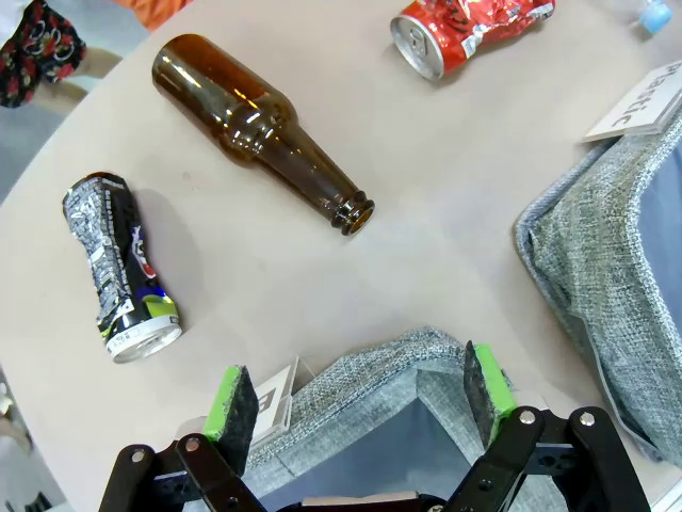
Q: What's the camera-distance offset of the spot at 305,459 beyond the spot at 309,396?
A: 4.3 centimeters
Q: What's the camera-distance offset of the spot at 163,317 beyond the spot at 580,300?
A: 5.8 centimeters
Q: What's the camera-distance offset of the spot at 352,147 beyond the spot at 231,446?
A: 15.2 centimeters
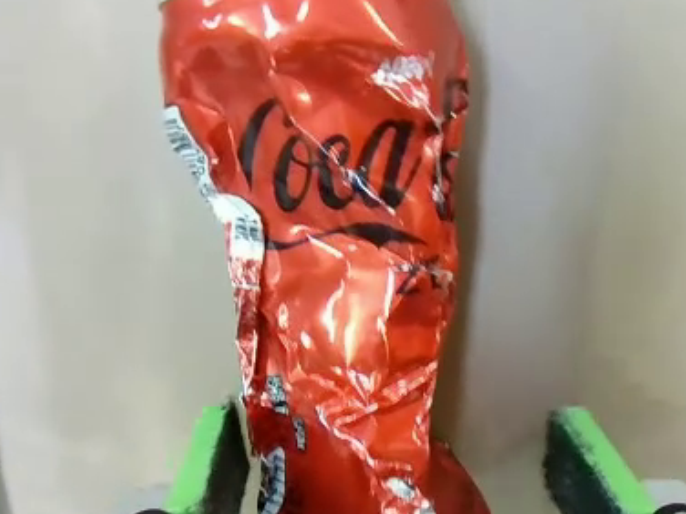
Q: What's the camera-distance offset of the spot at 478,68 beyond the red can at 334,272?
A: 2.4 centimeters
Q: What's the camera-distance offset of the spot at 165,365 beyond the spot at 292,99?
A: 6.5 centimeters
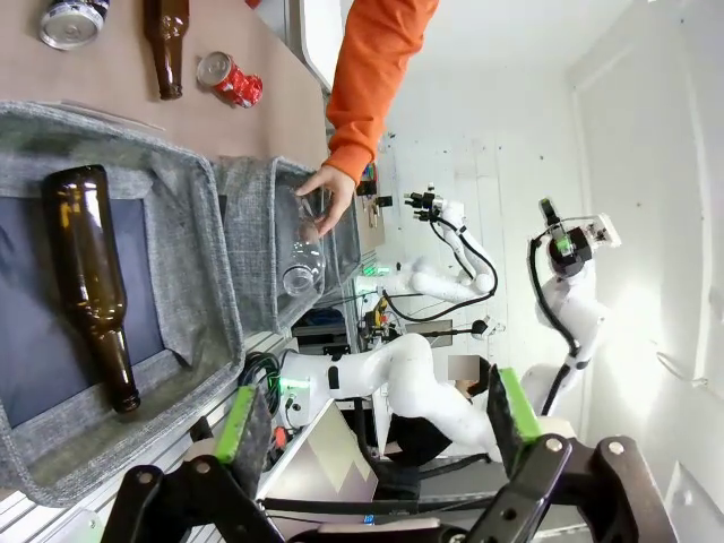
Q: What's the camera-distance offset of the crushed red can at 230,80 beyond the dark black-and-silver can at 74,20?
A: 28.8 centimeters
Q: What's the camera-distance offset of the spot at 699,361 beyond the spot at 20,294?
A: 152.2 centimeters
